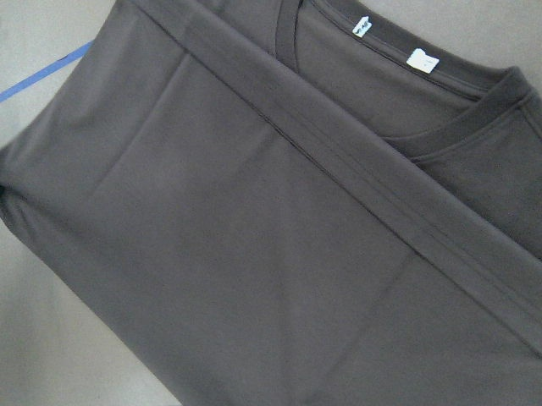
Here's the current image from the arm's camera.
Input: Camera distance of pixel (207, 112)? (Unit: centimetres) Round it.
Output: 35 cm.
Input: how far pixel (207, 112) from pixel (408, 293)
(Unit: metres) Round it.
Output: 0.22 m.
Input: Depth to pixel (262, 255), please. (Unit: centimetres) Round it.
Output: 33 cm.
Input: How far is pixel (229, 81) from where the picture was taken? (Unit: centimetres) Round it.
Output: 34 cm.
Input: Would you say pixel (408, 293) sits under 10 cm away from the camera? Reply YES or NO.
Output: NO.
